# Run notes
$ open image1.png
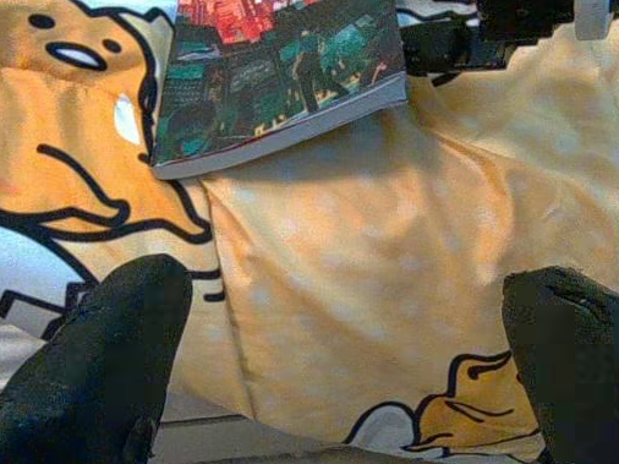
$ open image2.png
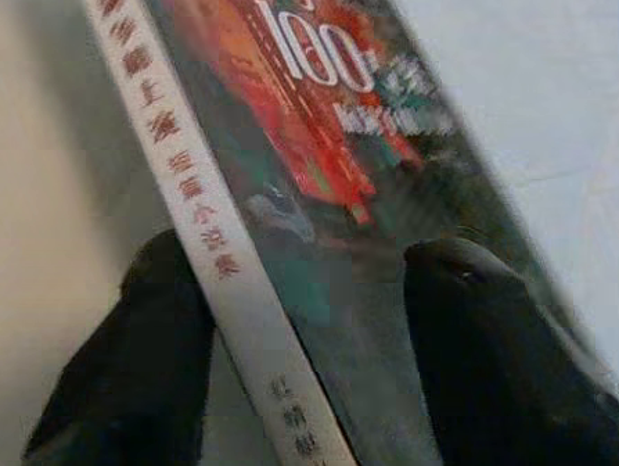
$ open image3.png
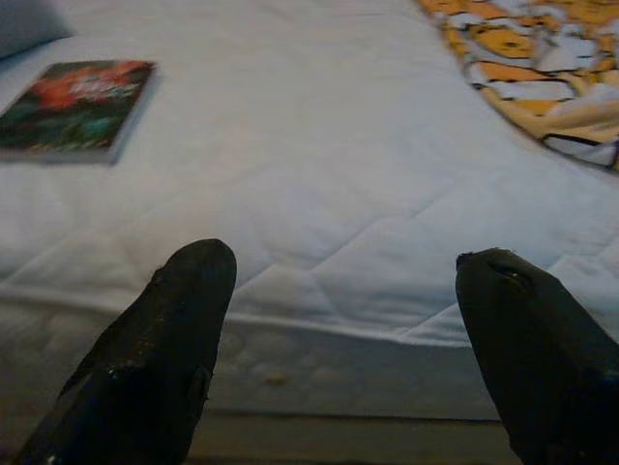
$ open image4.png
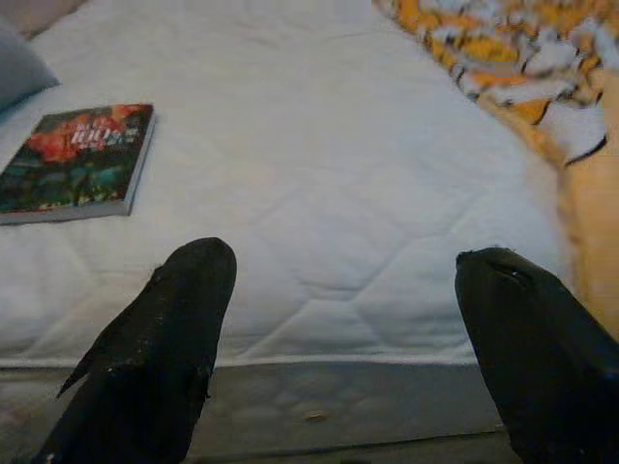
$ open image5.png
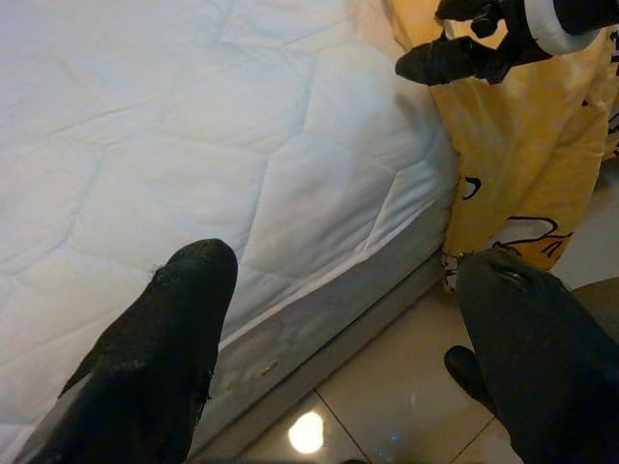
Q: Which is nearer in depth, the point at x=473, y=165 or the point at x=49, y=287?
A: point at x=49, y=287
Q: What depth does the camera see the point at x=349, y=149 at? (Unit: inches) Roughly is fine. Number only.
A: 13
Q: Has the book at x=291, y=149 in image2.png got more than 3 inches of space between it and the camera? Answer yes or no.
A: Yes.
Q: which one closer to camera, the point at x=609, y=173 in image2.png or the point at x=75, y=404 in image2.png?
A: point at x=75, y=404 in image2.png
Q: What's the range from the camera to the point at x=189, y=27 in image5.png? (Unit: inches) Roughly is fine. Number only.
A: 14
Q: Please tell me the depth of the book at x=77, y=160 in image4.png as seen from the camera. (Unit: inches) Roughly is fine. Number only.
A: 17
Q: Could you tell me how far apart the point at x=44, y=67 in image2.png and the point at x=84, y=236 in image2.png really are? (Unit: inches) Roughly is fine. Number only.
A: 2
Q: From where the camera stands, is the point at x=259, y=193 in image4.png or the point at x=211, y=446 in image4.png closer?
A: point at x=259, y=193 in image4.png
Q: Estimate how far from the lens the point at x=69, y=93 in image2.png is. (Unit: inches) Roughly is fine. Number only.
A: 6
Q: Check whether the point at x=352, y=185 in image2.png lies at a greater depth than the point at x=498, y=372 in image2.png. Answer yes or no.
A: Yes.
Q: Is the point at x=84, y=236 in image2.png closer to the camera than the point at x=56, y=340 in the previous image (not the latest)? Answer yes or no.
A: Yes.
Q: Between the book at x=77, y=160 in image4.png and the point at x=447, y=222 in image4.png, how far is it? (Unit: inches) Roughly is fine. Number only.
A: 16
